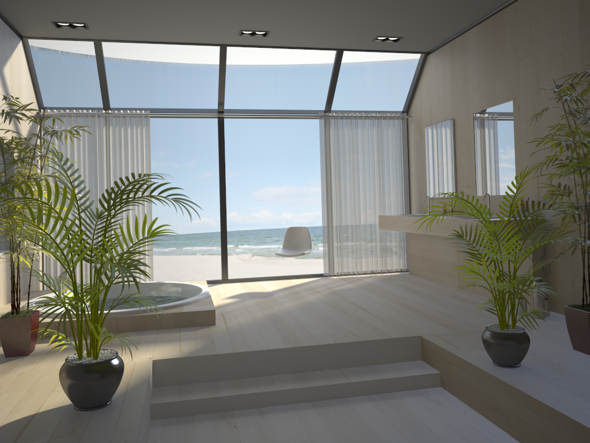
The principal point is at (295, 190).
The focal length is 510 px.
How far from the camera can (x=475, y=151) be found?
208 inches

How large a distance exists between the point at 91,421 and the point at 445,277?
427cm

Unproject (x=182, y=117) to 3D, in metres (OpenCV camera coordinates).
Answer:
(-1.38, -0.90, 6.25)

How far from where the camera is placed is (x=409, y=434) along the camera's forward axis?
268 centimetres

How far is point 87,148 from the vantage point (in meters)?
5.92

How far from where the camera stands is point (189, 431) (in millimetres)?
2788

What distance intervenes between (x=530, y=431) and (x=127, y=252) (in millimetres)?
2120

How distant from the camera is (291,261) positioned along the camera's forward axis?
16715mm

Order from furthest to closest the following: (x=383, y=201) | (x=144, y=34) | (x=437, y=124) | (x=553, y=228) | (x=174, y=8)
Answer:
1. (x=383, y=201)
2. (x=437, y=124)
3. (x=144, y=34)
4. (x=174, y=8)
5. (x=553, y=228)

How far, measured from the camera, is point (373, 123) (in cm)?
662

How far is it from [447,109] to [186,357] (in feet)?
13.3

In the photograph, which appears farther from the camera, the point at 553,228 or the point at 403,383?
the point at 553,228

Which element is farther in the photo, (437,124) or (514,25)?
(437,124)

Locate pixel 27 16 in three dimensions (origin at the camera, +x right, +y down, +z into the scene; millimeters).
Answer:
(-2472, -1609, 4712)

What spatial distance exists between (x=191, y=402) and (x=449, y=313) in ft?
7.59

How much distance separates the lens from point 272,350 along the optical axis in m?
3.38

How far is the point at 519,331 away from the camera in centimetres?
286

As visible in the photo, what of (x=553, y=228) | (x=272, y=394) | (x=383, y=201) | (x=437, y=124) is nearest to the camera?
(x=272, y=394)

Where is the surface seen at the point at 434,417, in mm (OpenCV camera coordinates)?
(788, 1275, 2875)

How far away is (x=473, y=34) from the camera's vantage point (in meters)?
5.28

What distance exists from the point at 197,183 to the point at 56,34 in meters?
11.3

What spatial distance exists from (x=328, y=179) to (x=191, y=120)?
1075 cm

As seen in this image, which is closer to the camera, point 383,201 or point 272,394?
point 272,394
